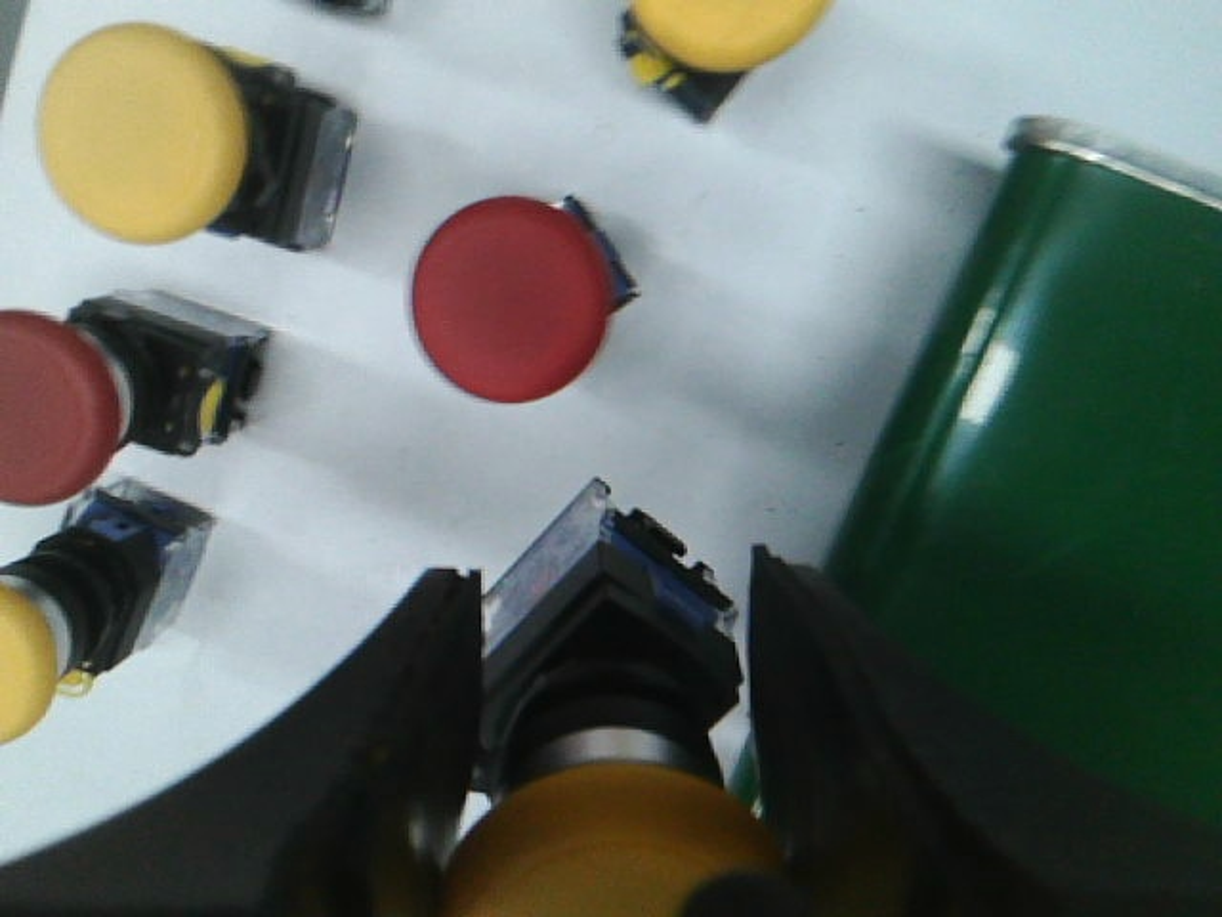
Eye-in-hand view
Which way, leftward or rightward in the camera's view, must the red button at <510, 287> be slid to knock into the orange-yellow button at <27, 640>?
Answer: leftward
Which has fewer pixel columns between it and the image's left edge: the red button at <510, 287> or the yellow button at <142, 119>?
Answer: the yellow button
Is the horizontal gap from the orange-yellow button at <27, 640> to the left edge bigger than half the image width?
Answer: no
